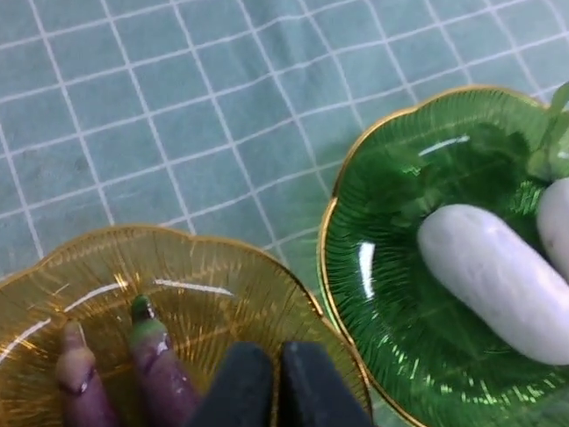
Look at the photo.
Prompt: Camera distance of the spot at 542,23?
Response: The z-distance from the camera to the spot at 542,23 is 63.1cm.

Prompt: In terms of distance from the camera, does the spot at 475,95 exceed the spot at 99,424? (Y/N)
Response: Y

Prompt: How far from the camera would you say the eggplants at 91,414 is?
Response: The z-distance from the camera to the eggplants at 91,414 is 43.3cm.

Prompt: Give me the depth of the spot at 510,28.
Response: The range from the camera to the spot at 510,28 is 62.4cm.

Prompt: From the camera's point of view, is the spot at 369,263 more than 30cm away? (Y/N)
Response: Y

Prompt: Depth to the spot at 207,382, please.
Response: The distance from the camera to the spot at 207,382 is 47.3cm.

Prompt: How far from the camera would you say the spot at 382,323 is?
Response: The spot at 382,323 is at a depth of 50.0cm.

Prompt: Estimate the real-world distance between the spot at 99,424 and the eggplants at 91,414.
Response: The real-world distance between the spot at 99,424 and the eggplants at 91,414 is approximately 0.7cm.

